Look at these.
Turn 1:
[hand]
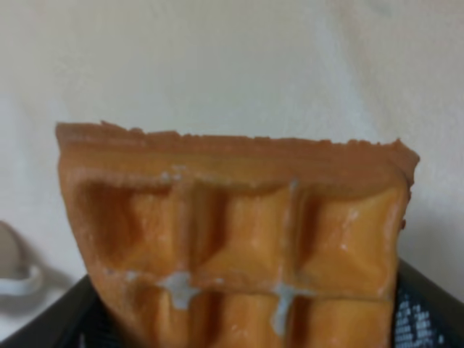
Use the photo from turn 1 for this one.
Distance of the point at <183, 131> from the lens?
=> 9.8 inches.
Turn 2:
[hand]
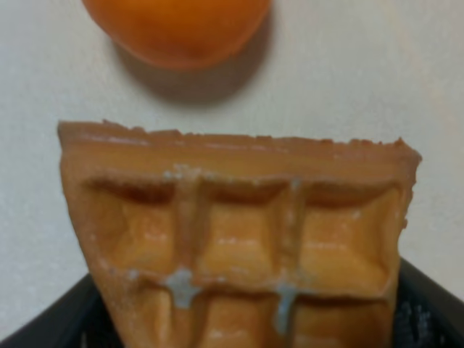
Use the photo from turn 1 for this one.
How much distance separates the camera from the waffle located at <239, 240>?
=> 3.3 inches.
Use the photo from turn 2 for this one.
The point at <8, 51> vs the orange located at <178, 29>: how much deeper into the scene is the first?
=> 2.0 inches.
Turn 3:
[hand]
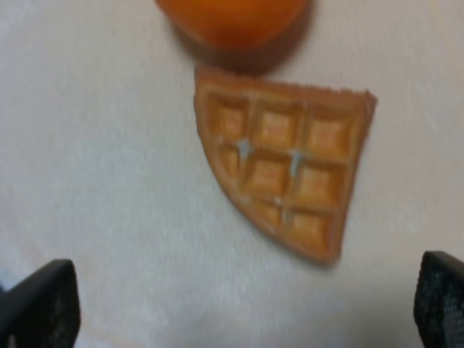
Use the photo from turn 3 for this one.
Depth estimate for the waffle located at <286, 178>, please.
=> 7.7 inches.
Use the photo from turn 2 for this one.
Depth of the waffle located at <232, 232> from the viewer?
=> 3.2 inches.
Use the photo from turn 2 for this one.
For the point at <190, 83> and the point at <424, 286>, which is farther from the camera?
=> The point at <190, 83>.
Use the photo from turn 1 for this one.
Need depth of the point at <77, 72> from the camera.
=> 9.8 inches.
